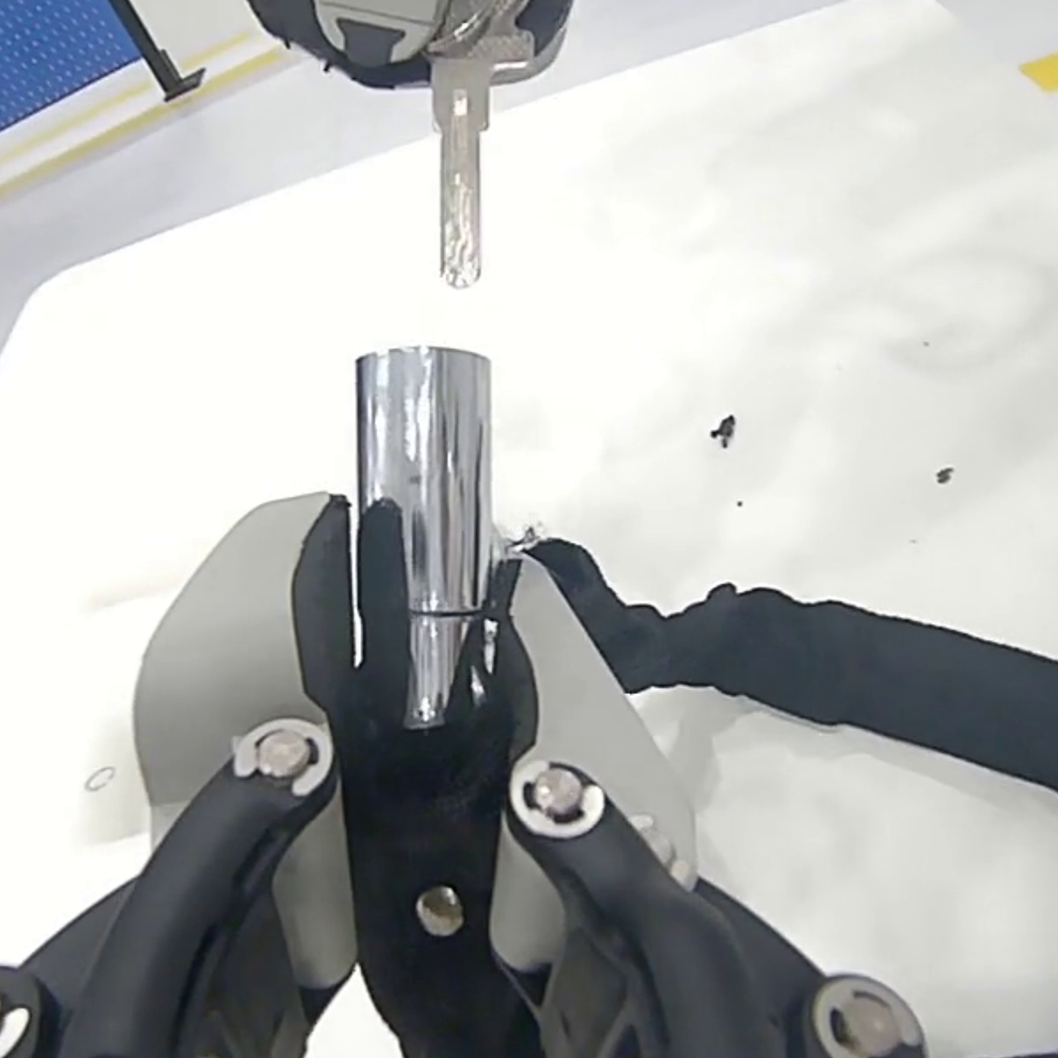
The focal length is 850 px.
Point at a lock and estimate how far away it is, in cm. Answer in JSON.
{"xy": [429, 429], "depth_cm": 12.2}
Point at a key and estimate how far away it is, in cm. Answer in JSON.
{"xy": [460, 177], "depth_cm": 15.5}
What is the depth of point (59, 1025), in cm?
7.6
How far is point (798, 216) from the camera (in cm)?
37.3
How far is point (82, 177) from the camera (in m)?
2.664
